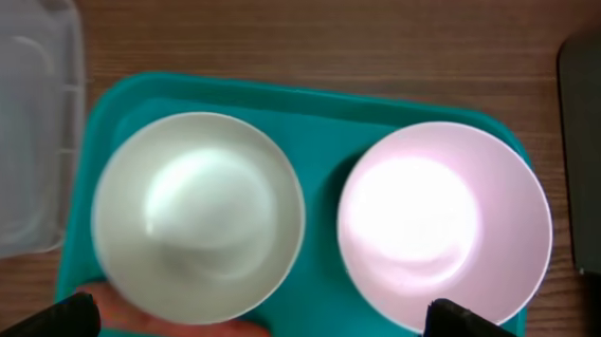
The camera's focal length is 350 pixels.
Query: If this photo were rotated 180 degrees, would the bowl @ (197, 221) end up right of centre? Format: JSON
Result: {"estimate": "yes"}
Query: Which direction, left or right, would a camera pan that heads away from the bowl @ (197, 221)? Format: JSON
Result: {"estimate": "right"}
